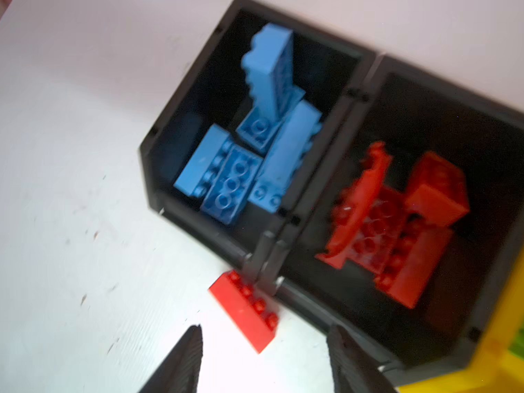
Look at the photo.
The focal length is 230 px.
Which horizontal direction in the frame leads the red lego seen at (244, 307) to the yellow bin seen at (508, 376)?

Right

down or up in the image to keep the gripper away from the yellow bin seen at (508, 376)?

Up

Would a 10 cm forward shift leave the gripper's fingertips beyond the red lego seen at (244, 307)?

Yes

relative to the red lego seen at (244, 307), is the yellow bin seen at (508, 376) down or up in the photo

Down

